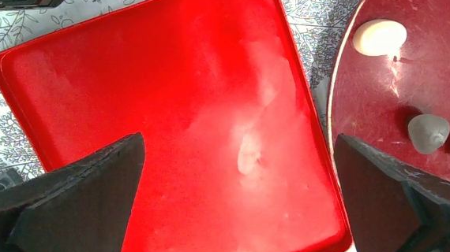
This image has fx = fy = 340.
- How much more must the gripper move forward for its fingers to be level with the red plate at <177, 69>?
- 95 millimeters more.
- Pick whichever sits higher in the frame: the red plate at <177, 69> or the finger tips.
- The red plate at <177, 69> is higher in the frame.
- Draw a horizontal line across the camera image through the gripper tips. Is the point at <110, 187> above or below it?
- In the camera image, the point at <110, 187> is below the gripper tips.
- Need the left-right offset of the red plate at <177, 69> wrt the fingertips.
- Should be 47 millimeters left.
